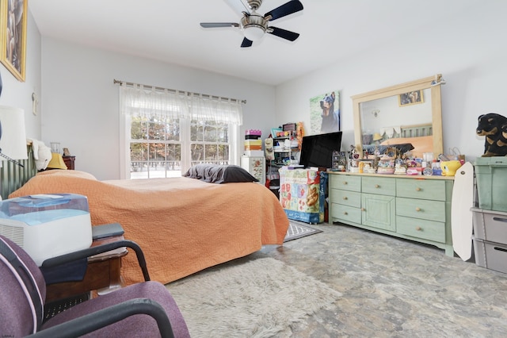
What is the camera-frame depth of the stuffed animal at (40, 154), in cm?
225.4
